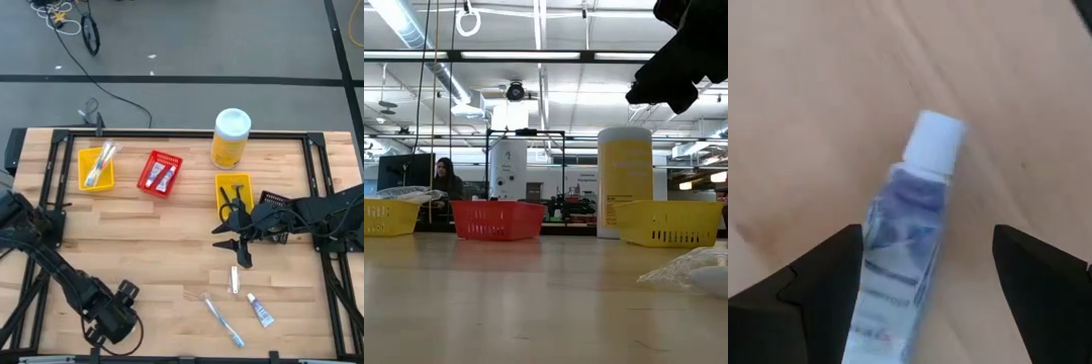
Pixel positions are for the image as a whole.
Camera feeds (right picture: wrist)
In this image, the small toothpaste tube @ <900, 238> sits on the gripper's left.
